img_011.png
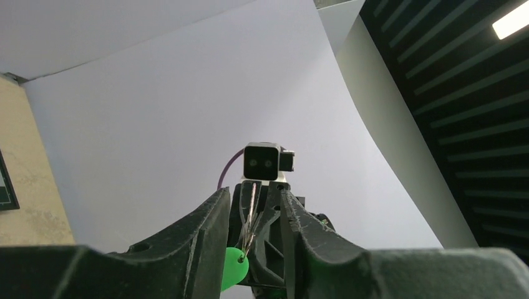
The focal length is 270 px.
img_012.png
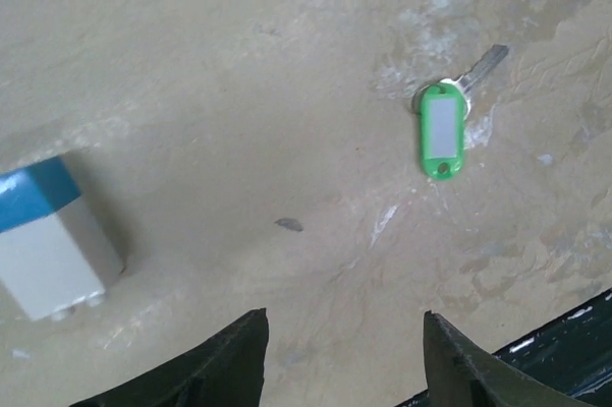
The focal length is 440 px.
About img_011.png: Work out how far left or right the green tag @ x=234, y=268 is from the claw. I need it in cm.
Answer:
1.1 centimeters left
